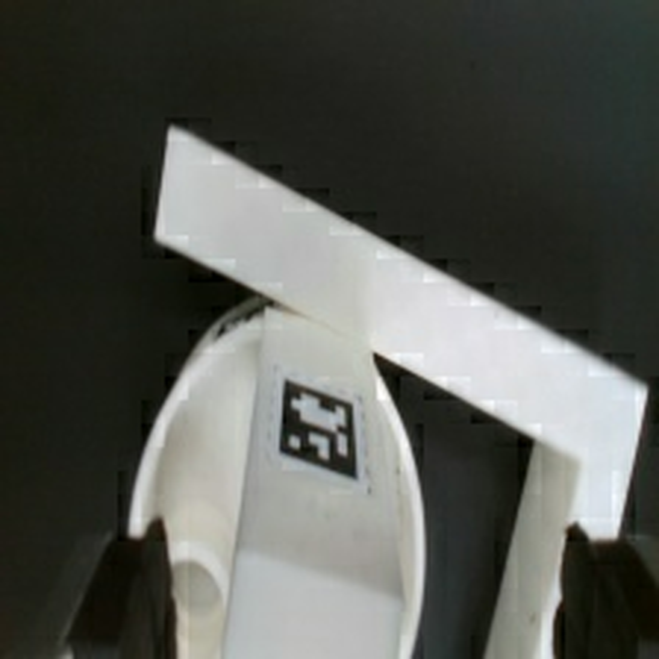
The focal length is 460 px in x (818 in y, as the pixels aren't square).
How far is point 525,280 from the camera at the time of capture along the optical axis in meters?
0.189

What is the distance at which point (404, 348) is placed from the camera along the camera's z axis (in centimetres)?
15.6

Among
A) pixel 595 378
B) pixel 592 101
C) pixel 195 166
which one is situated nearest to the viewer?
pixel 195 166

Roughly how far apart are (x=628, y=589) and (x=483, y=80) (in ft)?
0.435

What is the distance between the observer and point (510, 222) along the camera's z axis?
0.611 ft

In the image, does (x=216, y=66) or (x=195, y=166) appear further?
(x=216, y=66)

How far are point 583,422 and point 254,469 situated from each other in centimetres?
12.2

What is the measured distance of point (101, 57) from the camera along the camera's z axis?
16.7 cm

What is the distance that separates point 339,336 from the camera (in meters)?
0.152

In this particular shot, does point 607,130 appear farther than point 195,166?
Yes

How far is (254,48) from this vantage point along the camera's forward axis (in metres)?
0.171

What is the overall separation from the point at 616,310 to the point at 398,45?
4.33 inches

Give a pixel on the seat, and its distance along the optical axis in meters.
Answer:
(195,442), 0.174 meters

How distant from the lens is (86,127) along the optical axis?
168 mm

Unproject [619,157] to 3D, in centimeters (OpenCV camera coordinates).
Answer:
(11.5, -3.8, 18.8)

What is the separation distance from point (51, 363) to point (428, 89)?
0.154 meters

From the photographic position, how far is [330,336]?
0.151 metres

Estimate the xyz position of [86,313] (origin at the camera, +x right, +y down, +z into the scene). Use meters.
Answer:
(-0.093, -0.002, 0.175)
